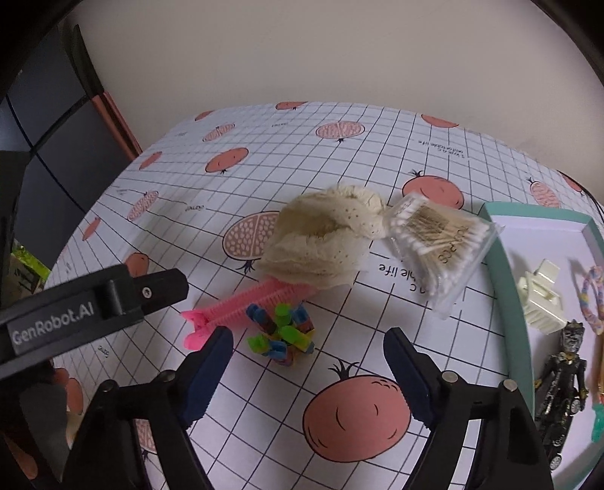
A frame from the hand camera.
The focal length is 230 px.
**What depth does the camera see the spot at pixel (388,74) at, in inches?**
11.9in

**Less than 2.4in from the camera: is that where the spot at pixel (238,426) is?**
No

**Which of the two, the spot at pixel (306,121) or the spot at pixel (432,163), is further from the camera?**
The spot at pixel (306,121)

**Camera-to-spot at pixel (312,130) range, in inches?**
12.4in

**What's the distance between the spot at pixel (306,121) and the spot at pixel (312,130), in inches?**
1.6in

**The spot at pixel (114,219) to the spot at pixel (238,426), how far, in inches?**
16.5in

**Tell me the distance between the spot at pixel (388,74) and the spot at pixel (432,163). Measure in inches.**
9.5in

